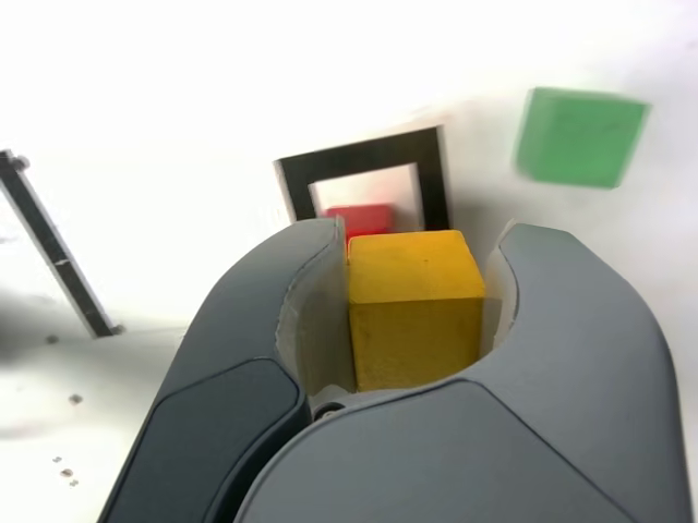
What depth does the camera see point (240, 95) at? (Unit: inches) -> about 9.4 inches
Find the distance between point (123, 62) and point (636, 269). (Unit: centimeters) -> about 32.9 centimeters
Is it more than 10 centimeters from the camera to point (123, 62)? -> yep
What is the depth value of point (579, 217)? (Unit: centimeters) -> about 25.1 centimeters
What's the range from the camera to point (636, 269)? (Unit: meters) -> about 0.262 meters
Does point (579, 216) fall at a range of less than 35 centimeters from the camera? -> yep
